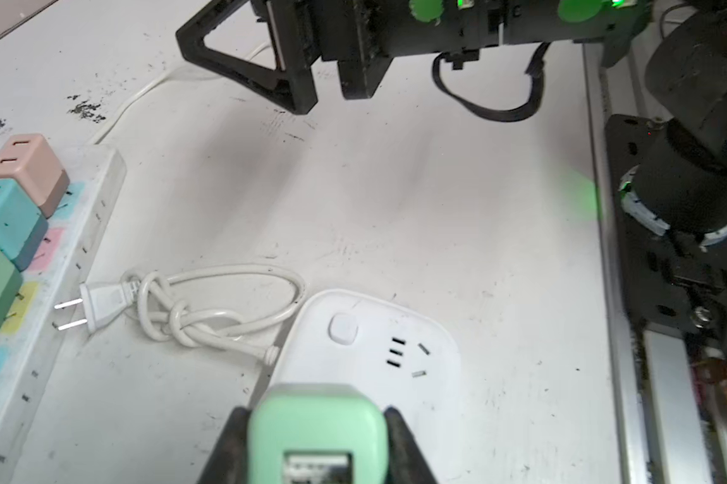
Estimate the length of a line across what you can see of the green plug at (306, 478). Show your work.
True size ≈ 2.4 cm
Endpoints: (247, 478), (385, 478)
Size in the image = 385 − 247 = 138 px
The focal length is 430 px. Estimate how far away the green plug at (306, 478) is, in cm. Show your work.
Depth = focal length × true size ÷ size in the image = 430 × 2.4 ÷ 138 = 7.5 cm
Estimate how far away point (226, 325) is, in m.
0.29
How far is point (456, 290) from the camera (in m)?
0.29
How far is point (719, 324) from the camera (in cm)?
25.8
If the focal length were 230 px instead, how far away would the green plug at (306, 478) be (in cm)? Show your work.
Depth = focal length × true size ÷ size in the image = 230 × 2.4 ÷ 138 = 4.0 cm
